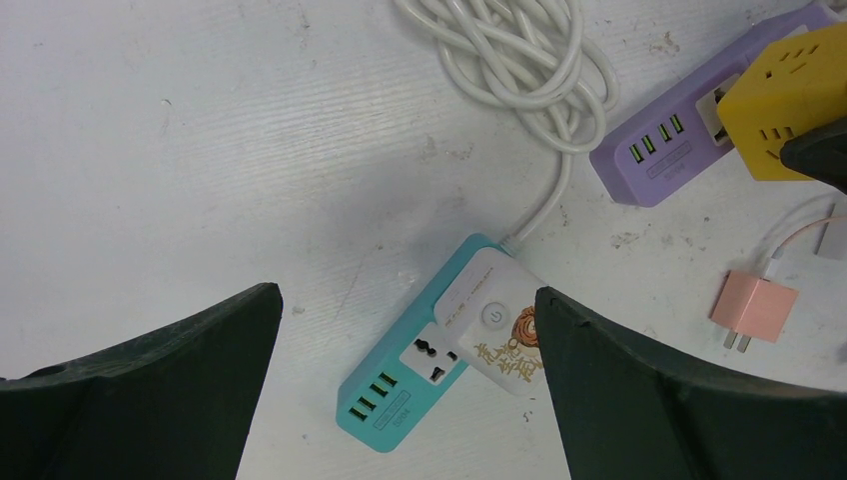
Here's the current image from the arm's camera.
Question: How far does the purple power strip at column 668, row 142 lie from the point of view of this shot? Round it.
Answer: 0.27 m.

Question: Quick one: is the purple power strip at column 668, row 142 leftward of the tool tip?
Answer: No.

